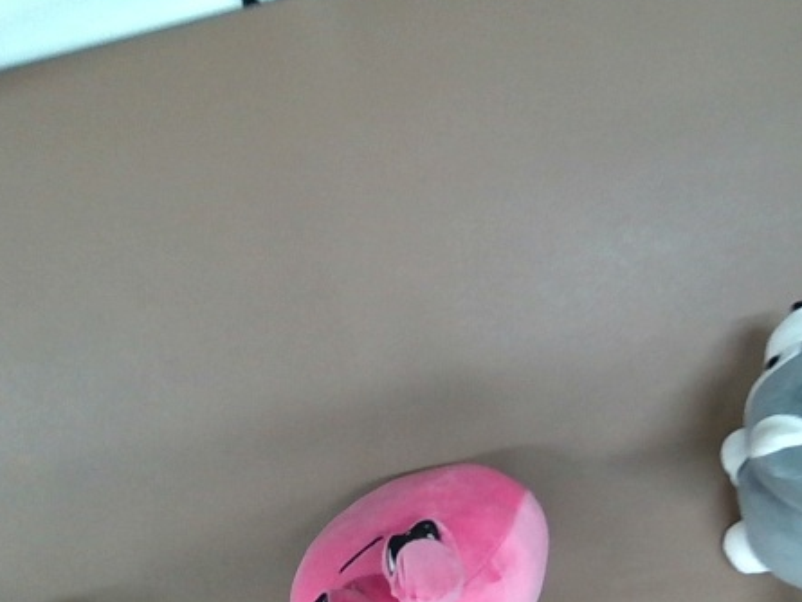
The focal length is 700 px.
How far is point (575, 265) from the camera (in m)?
0.517
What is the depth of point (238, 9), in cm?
51.0
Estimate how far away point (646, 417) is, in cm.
52.8
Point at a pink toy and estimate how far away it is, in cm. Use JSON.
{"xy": [426, 575], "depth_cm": 35.8}
